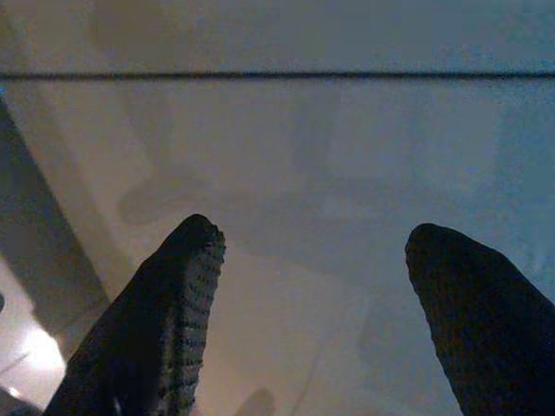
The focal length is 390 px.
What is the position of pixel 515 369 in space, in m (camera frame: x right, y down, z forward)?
(0.038, 0.026, 0.060)

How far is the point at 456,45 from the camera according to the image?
0.491 feet

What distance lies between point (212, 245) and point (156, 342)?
1.43 inches

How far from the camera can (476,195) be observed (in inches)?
6.98

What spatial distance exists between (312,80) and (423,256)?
130 mm

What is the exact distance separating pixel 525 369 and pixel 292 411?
50.0 centimetres

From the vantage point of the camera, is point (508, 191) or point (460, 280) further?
point (508, 191)

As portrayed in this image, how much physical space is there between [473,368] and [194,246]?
61mm

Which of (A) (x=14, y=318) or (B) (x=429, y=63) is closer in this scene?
(B) (x=429, y=63)

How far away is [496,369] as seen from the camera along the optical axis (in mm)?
63

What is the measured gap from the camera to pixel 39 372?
0.696 metres

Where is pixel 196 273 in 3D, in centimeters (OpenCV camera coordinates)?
(-1.7, 1.4, 8.3)

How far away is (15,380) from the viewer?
0.665m

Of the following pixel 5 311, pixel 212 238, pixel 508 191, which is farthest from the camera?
pixel 5 311

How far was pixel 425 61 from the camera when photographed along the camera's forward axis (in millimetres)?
159

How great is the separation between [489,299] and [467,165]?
0.390ft

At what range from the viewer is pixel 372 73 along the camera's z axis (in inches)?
6.92

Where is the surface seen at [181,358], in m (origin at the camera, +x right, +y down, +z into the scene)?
(-0.017, 0.027, 0.068)

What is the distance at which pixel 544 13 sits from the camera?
12.9 centimetres

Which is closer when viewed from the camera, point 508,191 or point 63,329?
point 508,191

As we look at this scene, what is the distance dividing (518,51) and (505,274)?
0.349 feet

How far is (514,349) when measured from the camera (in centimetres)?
6.2

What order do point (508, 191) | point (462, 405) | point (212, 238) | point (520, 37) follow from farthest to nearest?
point (508, 191)
point (520, 37)
point (212, 238)
point (462, 405)
